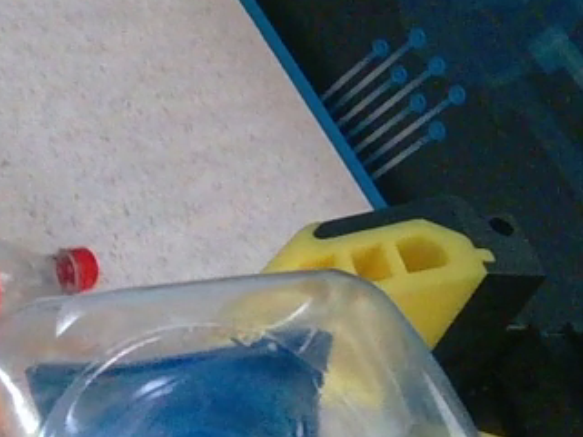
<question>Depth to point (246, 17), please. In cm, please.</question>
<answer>81.7cm</answer>
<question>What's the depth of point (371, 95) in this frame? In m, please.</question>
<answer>0.807m</answer>
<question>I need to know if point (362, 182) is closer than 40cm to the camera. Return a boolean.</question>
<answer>False</answer>
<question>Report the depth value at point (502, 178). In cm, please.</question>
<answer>74.3cm</answer>
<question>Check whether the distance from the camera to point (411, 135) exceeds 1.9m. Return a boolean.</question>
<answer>False</answer>
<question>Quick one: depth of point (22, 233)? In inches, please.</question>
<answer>18.7in</answer>
